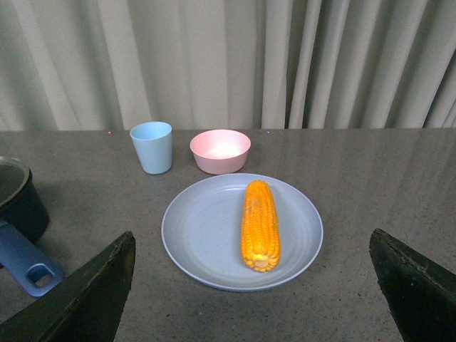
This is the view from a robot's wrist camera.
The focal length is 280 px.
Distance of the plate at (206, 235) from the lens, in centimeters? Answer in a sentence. Relative to the camera, the plate at (206, 235) sits at a depth of 40.6 centimeters.
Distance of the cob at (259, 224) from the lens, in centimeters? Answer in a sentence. Relative to the camera, the cob at (259, 224) sits at a depth of 36.3 centimeters.
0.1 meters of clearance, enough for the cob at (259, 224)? yes
